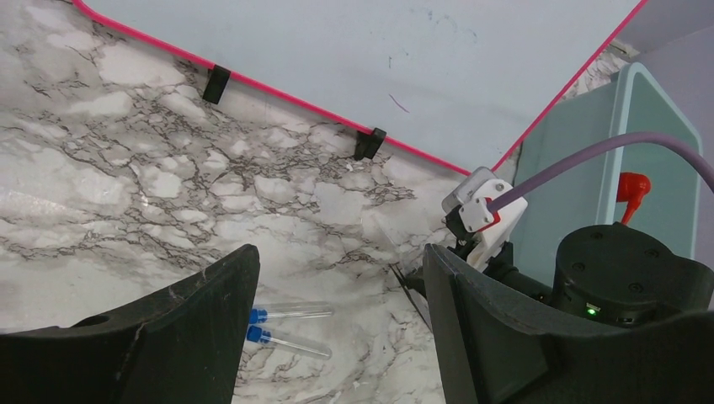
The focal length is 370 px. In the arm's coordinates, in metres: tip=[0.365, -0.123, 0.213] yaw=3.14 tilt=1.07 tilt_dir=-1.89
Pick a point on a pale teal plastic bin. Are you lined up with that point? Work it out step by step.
Pale teal plastic bin: at (610, 101)
Spot straight below the gripper: (236, 250)
Gap right in the image ≈ 0.376 m
Gap up in the image ≈ 0.167 m
Image right, in the arm's axes = (cos(yaw), sin(yaw)) = (cos(3.14), sin(3.14)) = (-1.000, 0.002)
Image up, in the arm's axes = (-sin(yaw), cos(yaw)) = (-0.002, -1.000)
Move = gap right * image right + gap up * image up = 0.376 * (-1.000, 0.002) + 0.167 * (-0.002, -1.000) = (-0.376, -0.166) m
Target = tip + move = (0.365, -0.123) + (-0.376, -0.166) = (-0.011, -0.289) m
Distance to move = sqrt((-0.376)^2 + (-0.166)^2) = 0.411 m
Lined up (within 0.02 m)? 0.411 >= 0.02, so no
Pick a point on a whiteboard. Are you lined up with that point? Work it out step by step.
Whiteboard: at (444, 71)
Spot straight below the gripper: (236, 250)
Gap right in the image ≈ 0.158 m
Gap up in the image ≈ 0.162 m
Image right, in the arm's axes = (cos(yaw), sin(yaw)) = (cos(3.14), sin(3.14)) = (-1.000, 0.002)
Image up, in the arm's axes = (-sin(yaw), cos(yaw)) = (-0.002, -1.000)
Move = gap right * image right + gap up * image up = 0.158 * (-1.000, 0.002) + 0.162 * (-0.002, -1.000) = (-0.158, -0.162) m
Target = tip + move = (0.365, -0.123) + (-0.158, -0.162) = (0.207, -0.285) m
Distance to move = sqrt((-0.158)^2 + (-0.162)^2) = 0.226 m
Lined up (within 0.02 m)? 0.226 >= 0.02, so no
